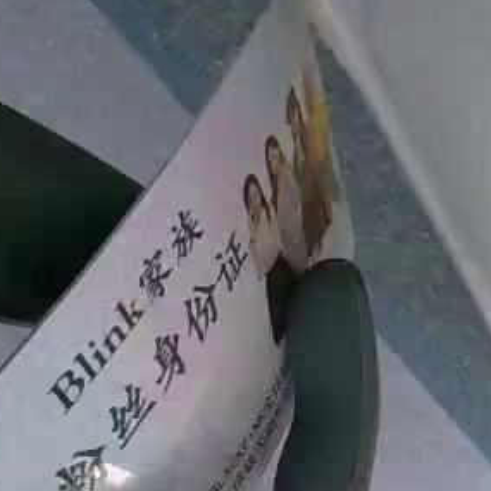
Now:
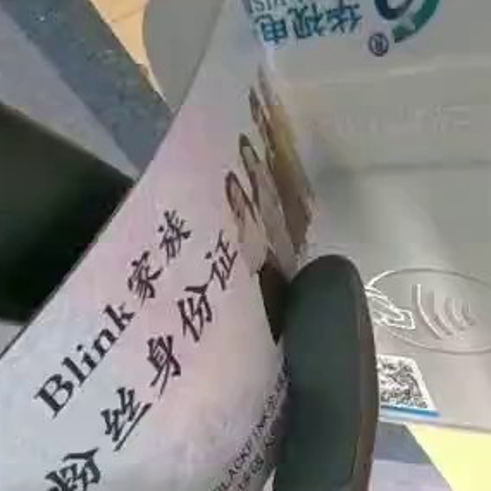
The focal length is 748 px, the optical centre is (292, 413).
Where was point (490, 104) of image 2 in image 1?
out of view
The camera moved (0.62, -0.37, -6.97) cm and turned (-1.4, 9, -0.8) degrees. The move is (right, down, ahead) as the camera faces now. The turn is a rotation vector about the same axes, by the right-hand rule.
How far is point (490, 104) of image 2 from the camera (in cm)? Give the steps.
Match in image 1: out of view, so can't triangulate
Depth by eye ~ 11.5 cm
